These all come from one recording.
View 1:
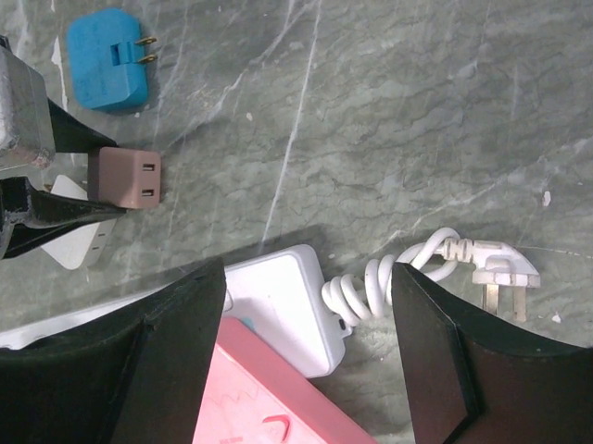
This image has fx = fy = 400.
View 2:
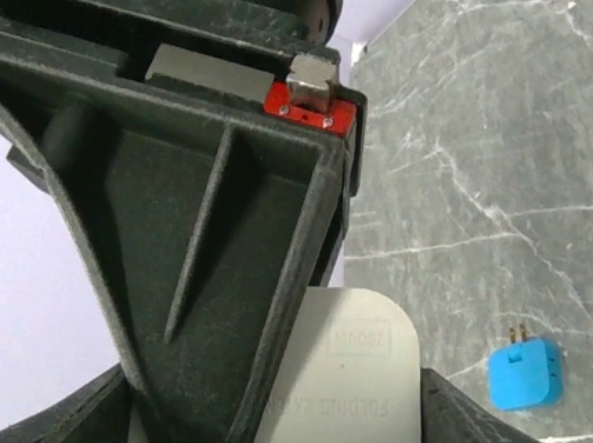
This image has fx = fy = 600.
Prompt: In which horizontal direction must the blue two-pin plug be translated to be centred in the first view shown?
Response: Right

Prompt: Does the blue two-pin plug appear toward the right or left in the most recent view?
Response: Right

